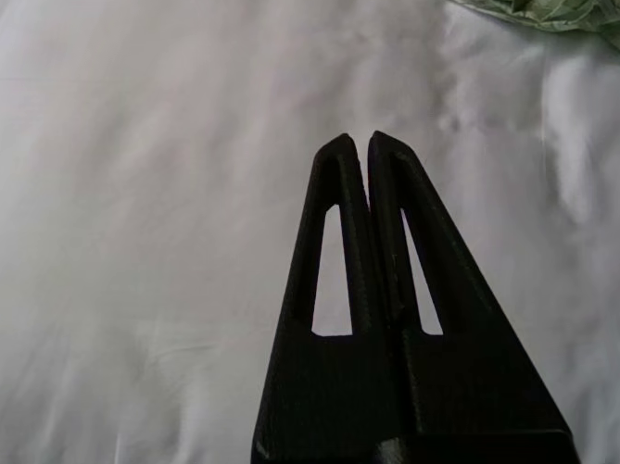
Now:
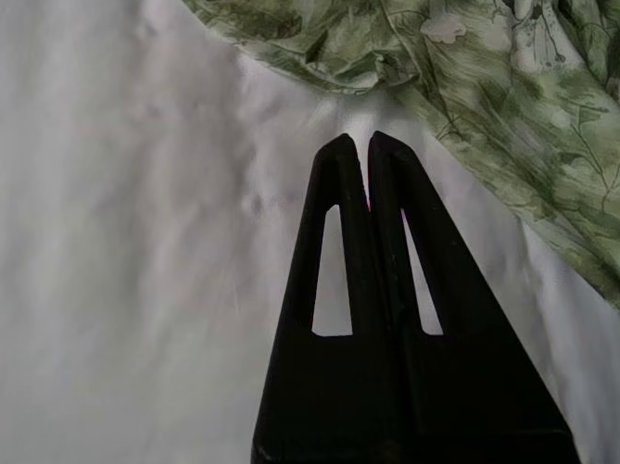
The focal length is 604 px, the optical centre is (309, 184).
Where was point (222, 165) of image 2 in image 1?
[422, 85]
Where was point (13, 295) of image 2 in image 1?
[215, 164]
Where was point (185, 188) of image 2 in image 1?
[383, 99]
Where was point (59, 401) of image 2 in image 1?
[242, 259]
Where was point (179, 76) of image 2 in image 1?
[386, 13]
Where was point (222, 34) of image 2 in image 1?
out of view
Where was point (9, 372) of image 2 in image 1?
[202, 226]
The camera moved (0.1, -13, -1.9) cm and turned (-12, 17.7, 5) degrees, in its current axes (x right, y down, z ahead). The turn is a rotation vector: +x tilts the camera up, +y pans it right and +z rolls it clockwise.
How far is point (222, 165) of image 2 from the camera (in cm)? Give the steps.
Same point in image 1: (422, 85)
Lens distortion: small
Corrected for the turn = (422, 85) rotated by (12, -17.7, -5) degrees = (219, -53)
Parallax in y = -53 - 165 = -218 px
Pixels from centre = -53 - 184 = -237 px
Depth = (focal length · move down - pixels from centre · move ahead) / parallax = (604 · (-13) - (-237) · (-1.9)) / (-218) = (-7852 - 450.3) / (-218) = -8302.3 / (-218) = 38.1 cm
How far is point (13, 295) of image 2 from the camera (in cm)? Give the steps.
Same point in image 1: (215, 164)
Lens distortion: small
Corrected for the turn = (215, 164) rotated by (12, -17.7, -5) degrees = (-7, 43)
Parallax in y = 43 - 295 = -252 px
Pixels from centre = 43 - 184 = -141 px
Depth = (focal length · move down - pixels from centre · move ahead) / parallax = (604 · (-13) - (-141) · (-1.9)) / (-252) = (-7852 - 267.9) / (-252) = -8119.9 / (-252) = 32.2 cm
